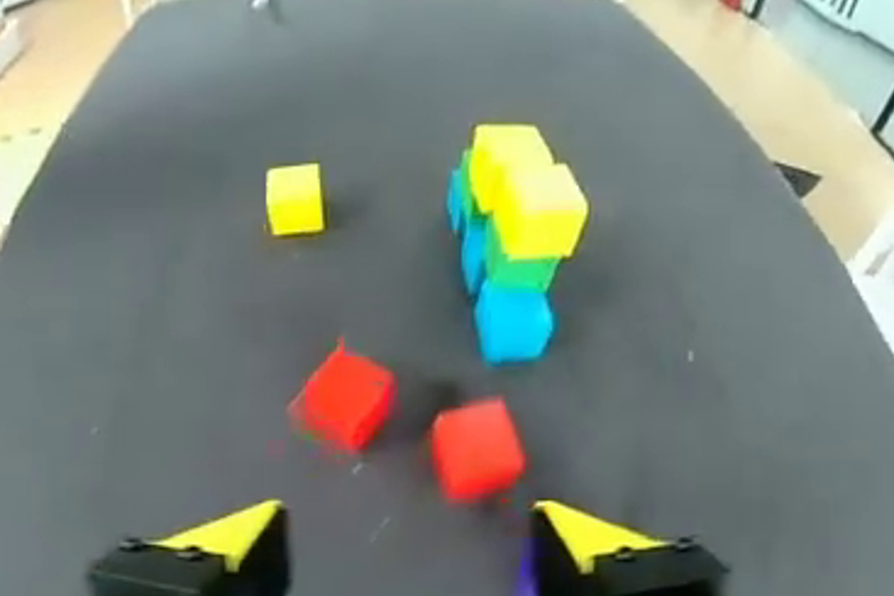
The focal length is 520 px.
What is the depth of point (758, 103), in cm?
213.5
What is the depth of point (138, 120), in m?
0.372
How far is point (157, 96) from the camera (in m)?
0.394
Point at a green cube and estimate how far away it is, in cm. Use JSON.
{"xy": [514, 274], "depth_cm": 23.2}
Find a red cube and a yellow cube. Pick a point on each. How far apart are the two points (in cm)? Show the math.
Red cube: at (479, 457), depth ≈ 19.8 cm
Yellow cube: at (296, 208), depth ≈ 28.6 cm
Gap in the image plane ≈ 15.3 cm
Depth gap = 28.6 − 19.8 = 8.8 cm
Distance = √(gap in the image plane² + depth gap²) = √(15.3² + 8.8²) = 17.7 cm
